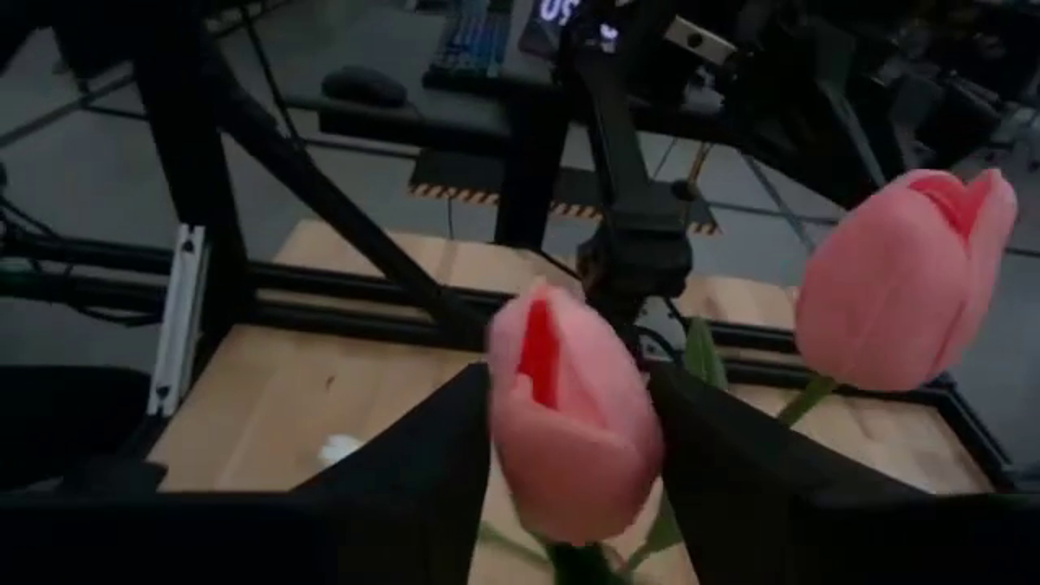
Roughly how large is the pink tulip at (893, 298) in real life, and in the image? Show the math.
Physical size ≈ 5.2 cm
Opposite edges: (866, 389), (932, 171)
Size in the image = √((932 - 866)² + (389 - 171)²) = 228 px
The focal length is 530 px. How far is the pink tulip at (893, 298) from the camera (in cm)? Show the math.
Distance from the camera = focal length × physical size / size in the image = 530 × 5.2 / 228 = 12.1 cm
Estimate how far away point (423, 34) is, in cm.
102.4
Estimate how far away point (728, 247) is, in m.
2.346
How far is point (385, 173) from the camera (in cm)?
243.4
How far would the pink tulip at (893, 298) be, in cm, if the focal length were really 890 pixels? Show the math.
Distance from the camera = focal length × physical size / size in the image = 890 × 5.2 / 228 = 20.3 cm
